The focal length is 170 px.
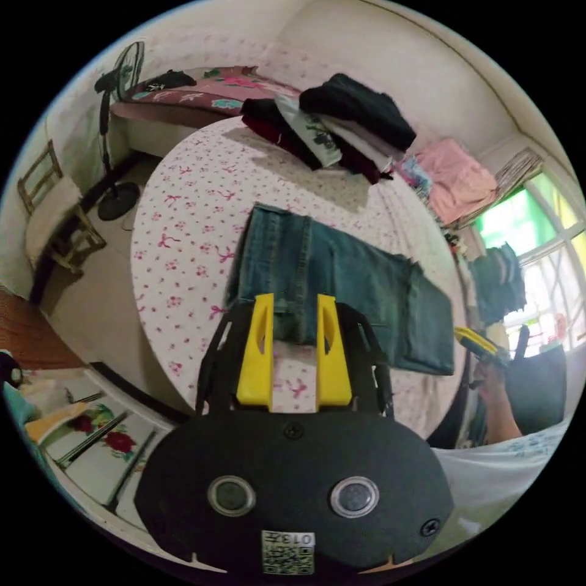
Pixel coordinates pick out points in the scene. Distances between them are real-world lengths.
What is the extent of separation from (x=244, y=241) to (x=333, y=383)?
10.27 inches

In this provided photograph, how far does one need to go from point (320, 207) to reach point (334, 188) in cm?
12.0

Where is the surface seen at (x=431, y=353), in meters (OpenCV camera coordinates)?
(0.393, 0.170, 0.374)

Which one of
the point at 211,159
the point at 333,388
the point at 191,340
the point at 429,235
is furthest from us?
the point at 429,235

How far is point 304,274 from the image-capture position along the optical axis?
27.1 cm

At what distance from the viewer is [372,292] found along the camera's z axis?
331 millimetres

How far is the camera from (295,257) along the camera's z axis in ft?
0.906

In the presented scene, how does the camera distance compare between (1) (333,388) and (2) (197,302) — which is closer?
(1) (333,388)

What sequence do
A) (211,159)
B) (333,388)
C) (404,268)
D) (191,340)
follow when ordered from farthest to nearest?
1. (404,268)
2. (211,159)
3. (191,340)
4. (333,388)

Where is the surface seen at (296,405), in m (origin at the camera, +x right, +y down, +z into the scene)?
(0.005, 0.165, 0.222)

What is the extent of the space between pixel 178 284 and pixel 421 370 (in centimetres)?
56.0

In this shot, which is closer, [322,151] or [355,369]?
[355,369]

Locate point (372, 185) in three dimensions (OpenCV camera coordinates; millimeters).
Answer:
(305, -419, 554)

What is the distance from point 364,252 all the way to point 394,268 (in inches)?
4.27

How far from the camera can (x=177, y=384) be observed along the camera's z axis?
0.171 meters

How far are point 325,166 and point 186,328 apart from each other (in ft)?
1.571

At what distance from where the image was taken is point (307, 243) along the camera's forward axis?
287 millimetres

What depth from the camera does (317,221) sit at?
33.1cm

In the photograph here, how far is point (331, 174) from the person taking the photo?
453 mm

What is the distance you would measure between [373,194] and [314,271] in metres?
0.477

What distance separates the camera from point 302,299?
255mm

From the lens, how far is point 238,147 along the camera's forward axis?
0.344m

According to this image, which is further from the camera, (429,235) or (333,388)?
(429,235)
